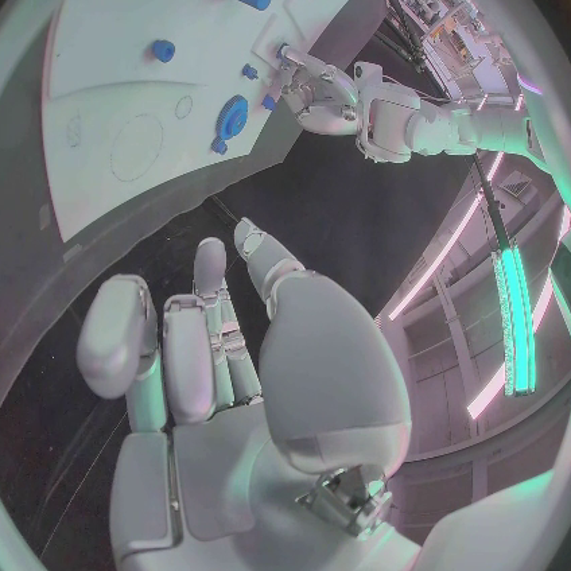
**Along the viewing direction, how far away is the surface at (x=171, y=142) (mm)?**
That's 162 mm.

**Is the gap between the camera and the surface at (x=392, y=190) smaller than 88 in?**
Yes

